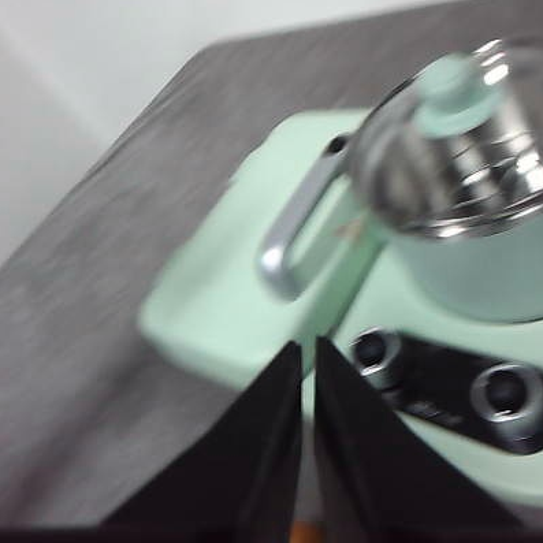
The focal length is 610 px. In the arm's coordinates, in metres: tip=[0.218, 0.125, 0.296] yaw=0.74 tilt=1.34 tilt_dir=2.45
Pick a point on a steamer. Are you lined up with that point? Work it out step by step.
Steamer: at (520, 242)
Spot straight below the gripper: below the image
Error right in the image ≈ 0.045 m
Error up in the image ≈ 0.163 m
Image right, in the arm's axes = (cos(yaw), sin(yaw)) = (cos(0.74), sin(0.74)) = (0.738, 0.674)
Image up, in the arm's axes = (-sin(yaw), cos(yaw)) = (-0.674, 0.738)
Move = error right × image right + error up × image up = 0.045 × (0.738, 0.674) + 0.163 × (-0.674, 0.738) = (-0.077, 0.151) m
Target = tip + move = (0.218, 0.125) + (-0.077, 0.151) = (0.141, 0.276) m
Length of the move = √((-0.077)² + 0.151²) = 0.169 m
Lined up (within 0.02 m)? 0.169 ≥ 0.02, so no
